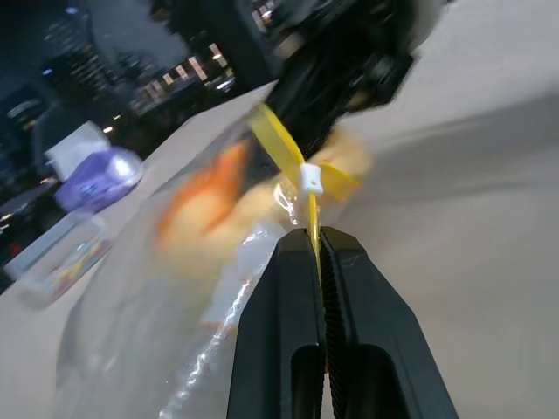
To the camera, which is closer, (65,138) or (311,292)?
(311,292)

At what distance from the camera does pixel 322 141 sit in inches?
5.66

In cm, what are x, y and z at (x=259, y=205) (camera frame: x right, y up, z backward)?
(-0.8, 0.2, -12.9)

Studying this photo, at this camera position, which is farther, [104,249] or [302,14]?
[104,249]

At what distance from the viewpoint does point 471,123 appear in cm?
24.1

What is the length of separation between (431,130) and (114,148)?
514 millimetres

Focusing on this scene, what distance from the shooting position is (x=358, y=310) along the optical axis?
6.5cm

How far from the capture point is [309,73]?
138 mm

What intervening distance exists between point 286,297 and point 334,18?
0.11m

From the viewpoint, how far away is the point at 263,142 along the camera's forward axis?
12.6 cm

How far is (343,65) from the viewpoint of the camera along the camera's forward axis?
137 millimetres

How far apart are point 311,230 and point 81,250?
1.432 ft

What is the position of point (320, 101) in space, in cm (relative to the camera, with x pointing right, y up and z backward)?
(1.5, 4.4, -14.1)

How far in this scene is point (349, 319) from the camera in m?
0.06

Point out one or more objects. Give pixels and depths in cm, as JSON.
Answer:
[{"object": "yellow seal strip", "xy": [284, 153], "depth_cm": 11.8}]

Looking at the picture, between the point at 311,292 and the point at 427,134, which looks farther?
the point at 427,134

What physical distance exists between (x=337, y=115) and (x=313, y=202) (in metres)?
0.06

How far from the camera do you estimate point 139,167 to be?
61.2 centimetres
